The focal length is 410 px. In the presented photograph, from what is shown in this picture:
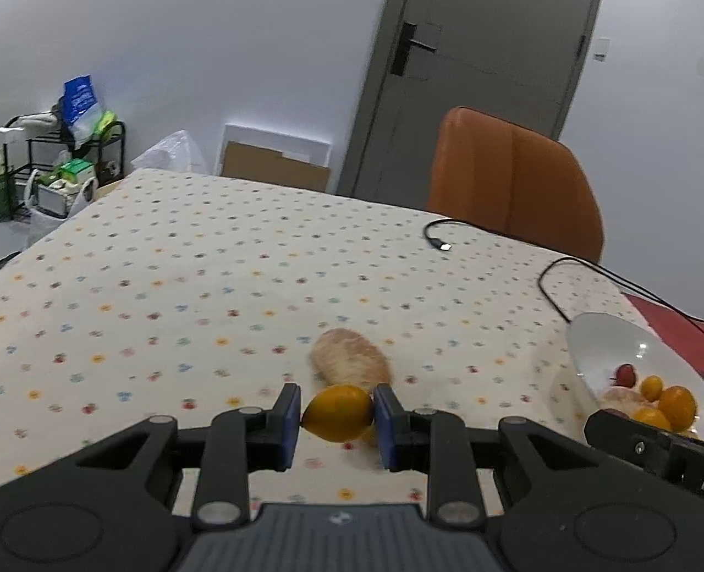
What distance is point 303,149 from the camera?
1586mm

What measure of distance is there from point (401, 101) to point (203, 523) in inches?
65.36

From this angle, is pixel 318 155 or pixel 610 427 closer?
pixel 610 427

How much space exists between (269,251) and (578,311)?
33.9 centimetres

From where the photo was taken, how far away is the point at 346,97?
59.22 inches

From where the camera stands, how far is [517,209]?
0.72 meters

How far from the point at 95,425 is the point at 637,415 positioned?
0.34 metres

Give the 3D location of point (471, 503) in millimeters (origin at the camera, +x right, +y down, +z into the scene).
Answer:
(21, 38, 62)

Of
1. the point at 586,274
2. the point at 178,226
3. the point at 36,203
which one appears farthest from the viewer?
the point at 36,203

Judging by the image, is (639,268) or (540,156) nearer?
(540,156)

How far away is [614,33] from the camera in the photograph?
1.15 meters

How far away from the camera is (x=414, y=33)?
4.464ft

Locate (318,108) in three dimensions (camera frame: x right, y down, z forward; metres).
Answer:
(-0.129, -0.708, 1.527)

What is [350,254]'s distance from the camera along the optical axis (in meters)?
0.39

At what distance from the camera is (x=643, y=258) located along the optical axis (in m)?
1.01

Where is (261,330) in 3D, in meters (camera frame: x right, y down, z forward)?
(-0.060, 0.030, 0.267)

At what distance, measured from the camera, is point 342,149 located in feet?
5.29

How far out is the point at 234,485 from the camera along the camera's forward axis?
67 millimetres

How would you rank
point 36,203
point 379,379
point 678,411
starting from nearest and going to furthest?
point 379,379
point 678,411
point 36,203

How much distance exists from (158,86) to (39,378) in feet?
5.42

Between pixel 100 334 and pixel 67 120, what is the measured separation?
157.9 centimetres

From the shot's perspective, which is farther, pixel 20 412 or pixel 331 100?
pixel 331 100

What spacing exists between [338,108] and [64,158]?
46.40 inches
